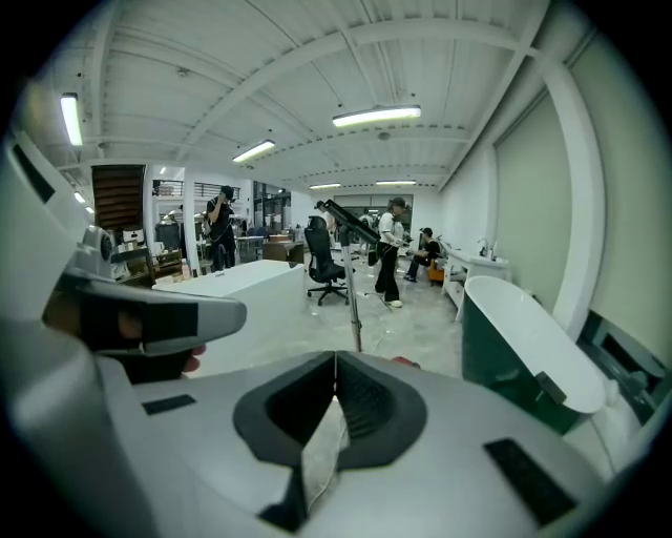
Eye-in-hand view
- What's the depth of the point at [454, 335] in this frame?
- 139.3 cm
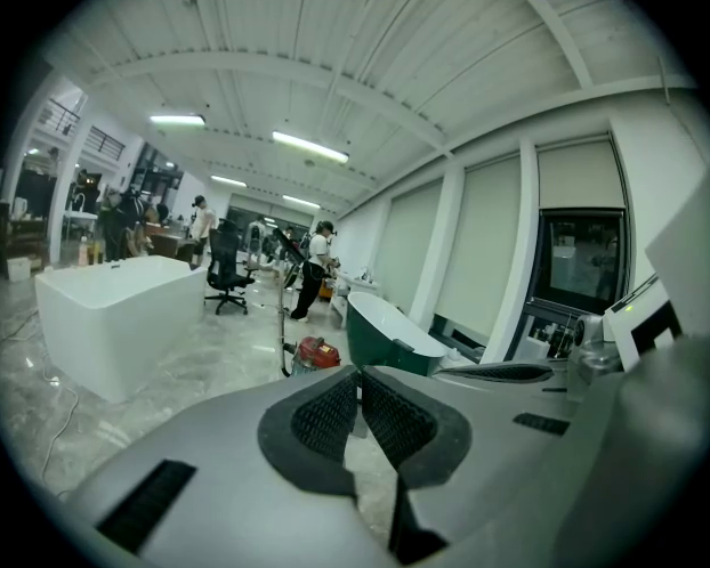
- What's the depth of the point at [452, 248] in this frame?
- 181.3 cm
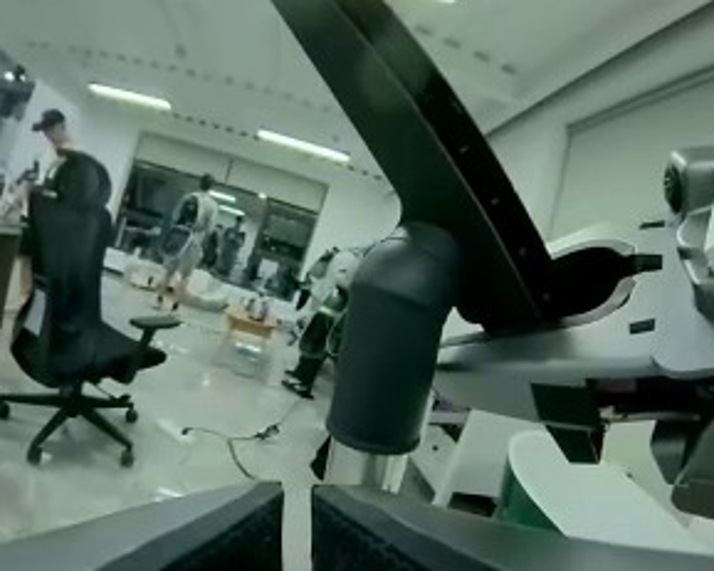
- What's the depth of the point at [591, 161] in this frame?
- 227.8 cm
